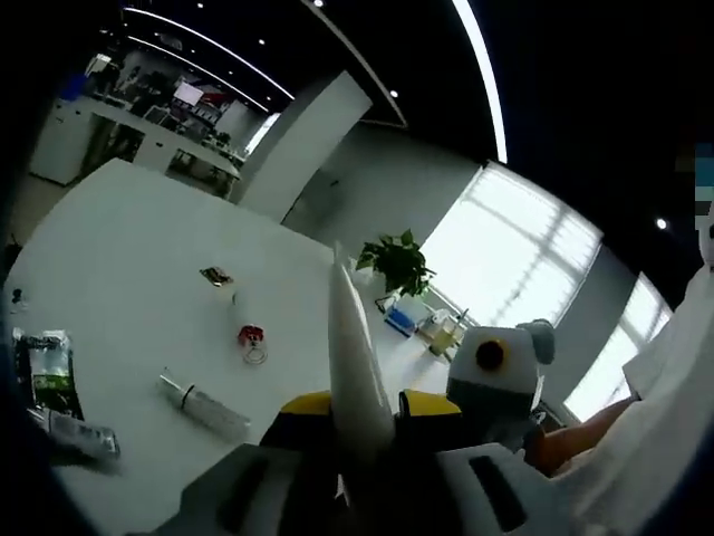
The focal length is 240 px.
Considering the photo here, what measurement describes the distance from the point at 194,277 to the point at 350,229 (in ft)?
9.37

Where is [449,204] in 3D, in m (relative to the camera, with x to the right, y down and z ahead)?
(0.988, -0.938, 2.633)

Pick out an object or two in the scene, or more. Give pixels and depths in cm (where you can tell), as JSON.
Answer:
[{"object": "table", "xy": [134, 245]}, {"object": "clear bottle", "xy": [201, 405]}, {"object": "potted plant", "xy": [396, 262], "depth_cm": 115.5}]

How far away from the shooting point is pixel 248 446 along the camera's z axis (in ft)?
0.18

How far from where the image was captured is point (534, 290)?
6.795ft

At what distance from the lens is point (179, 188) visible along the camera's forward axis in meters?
0.66

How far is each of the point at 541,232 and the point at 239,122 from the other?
633.6 cm

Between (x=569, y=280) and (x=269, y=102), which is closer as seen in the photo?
(x=569, y=280)

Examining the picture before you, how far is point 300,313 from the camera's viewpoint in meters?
0.58

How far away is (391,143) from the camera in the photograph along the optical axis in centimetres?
313.1

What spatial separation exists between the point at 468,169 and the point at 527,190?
2.662 ft

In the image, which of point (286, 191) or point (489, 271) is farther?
point (286, 191)

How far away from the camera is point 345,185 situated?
3319mm

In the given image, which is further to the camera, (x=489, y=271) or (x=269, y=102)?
(x=269, y=102)

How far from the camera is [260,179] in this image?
7.768 feet

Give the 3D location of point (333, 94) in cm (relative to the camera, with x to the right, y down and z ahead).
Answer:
(-41.5, -226.3, 215.4)

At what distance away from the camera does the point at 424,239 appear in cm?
270.9

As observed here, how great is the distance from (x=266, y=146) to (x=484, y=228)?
9.141 feet
